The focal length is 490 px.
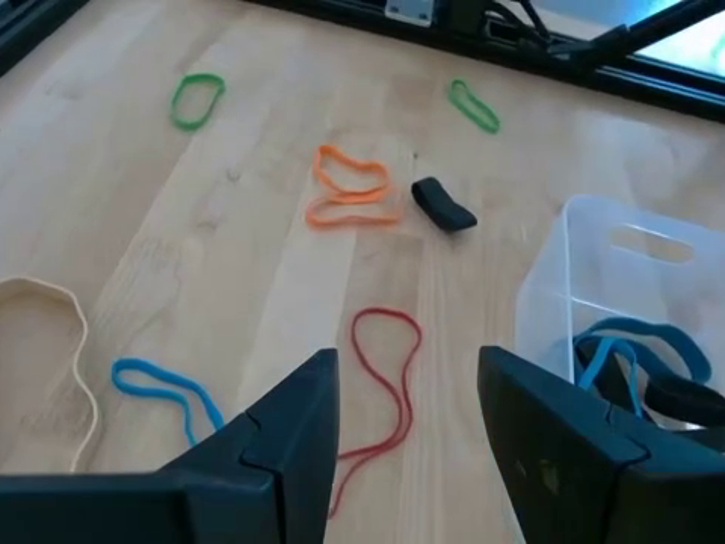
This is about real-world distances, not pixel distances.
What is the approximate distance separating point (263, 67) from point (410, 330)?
0.295 metres

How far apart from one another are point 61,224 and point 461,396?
0.273 meters

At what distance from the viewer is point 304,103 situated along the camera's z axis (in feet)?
1.423

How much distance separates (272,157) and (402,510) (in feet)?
0.874

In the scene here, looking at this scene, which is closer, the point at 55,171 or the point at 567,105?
the point at 55,171

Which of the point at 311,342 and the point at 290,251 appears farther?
the point at 290,251

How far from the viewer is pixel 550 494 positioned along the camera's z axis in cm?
7.4

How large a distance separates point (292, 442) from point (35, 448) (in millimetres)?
230

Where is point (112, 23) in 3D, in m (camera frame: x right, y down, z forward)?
(-0.233, -0.232, 0.454)

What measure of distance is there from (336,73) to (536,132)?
7.93 inches

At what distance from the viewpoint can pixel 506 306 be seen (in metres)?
0.336

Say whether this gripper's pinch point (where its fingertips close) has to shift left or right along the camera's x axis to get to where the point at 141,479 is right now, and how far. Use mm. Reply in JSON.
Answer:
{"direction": "left", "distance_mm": 26}

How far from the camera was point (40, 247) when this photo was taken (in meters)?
0.298

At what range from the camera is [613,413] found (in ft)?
0.233

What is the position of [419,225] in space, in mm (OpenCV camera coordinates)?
(42, -34, 368)

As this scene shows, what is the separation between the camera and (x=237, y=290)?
1.001 feet

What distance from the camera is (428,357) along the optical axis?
0.987 ft

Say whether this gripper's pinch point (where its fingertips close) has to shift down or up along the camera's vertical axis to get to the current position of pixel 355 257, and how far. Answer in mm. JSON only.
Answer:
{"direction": "up", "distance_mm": 30}

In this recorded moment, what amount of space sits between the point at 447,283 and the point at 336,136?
16.4 centimetres

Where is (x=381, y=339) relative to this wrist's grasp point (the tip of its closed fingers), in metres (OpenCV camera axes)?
(0.002, 0.021, 0.193)

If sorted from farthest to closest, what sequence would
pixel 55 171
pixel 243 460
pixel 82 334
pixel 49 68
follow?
1. pixel 49 68
2. pixel 55 171
3. pixel 82 334
4. pixel 243 460

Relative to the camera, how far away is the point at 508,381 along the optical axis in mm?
87

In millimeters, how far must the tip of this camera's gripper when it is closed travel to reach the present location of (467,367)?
204

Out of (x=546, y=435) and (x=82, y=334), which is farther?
(x=82, y=334)

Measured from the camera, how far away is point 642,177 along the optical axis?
0.460 meters

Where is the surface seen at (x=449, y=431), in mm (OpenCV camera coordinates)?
(49, 90, 275)

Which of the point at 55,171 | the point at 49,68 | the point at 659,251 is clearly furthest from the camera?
the point at 49,68
